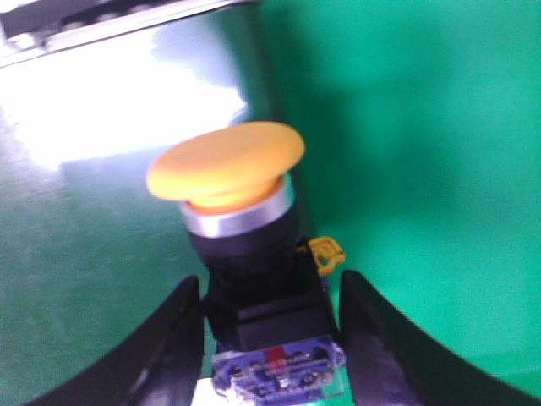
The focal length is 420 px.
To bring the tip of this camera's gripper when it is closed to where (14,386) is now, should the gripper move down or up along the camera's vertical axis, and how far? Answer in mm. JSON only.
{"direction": "down", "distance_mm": 58}

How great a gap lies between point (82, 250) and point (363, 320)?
131 millimetres

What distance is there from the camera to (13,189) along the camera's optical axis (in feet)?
0.56

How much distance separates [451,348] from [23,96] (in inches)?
10.29

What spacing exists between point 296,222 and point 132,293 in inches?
4.21

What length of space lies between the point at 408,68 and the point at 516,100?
0.06 metres

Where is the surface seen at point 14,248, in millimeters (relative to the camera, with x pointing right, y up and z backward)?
(-106, -23, -177)

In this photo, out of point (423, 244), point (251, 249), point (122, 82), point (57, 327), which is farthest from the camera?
point (423, 244)

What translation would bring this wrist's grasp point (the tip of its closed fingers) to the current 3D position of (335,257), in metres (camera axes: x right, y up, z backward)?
(0.018, 0.012, -0.015)

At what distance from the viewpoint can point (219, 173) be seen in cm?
9.2

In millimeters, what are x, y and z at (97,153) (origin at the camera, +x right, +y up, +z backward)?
(-67, 16, -166)

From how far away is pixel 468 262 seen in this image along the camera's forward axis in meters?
0.24

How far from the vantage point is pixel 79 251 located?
17.6cm

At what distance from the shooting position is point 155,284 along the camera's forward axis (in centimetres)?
17.9

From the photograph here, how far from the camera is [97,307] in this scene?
0.599 feet

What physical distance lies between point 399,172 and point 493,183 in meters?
0.05

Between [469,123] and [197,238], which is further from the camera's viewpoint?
[469,123]

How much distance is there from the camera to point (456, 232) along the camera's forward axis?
0.24 meters

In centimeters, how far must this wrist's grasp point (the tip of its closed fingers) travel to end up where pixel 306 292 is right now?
1.9

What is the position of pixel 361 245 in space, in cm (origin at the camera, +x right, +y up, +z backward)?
(5.4, -3.0, -24.1)

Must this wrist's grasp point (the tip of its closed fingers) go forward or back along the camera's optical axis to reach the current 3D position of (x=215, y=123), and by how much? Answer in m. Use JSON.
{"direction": "forward", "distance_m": 0.044}

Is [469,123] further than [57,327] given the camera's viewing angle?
Yes

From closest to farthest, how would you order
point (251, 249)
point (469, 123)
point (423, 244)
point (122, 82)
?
point (251, 249) → point (122, 82) → point (469, 123) → point (423, 244)

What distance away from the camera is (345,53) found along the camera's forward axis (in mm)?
212

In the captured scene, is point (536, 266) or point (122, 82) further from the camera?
point (536, 266)

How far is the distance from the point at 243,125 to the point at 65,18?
10.1cm

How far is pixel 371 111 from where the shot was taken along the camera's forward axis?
21.9 centimetres
